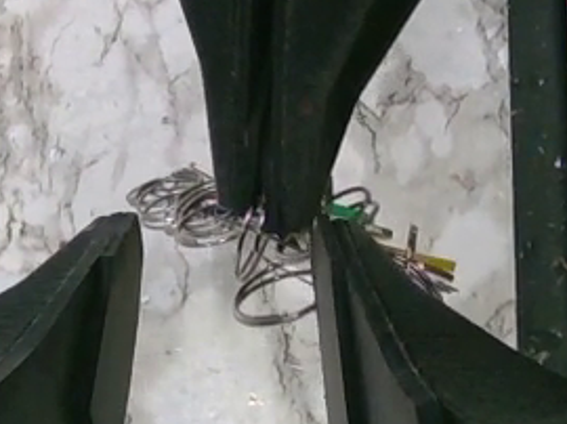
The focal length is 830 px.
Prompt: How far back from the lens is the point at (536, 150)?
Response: approx. 37.7 centimeters

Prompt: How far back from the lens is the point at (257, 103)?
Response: approx. 14.5 centimeters

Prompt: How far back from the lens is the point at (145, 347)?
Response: approx. 37.9 centimeters

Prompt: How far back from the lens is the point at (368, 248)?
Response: approx. 12.7 centimeters

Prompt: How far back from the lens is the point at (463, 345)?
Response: approx. 9.0 centimeters

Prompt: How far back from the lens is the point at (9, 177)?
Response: approx. 39.7 centimeters

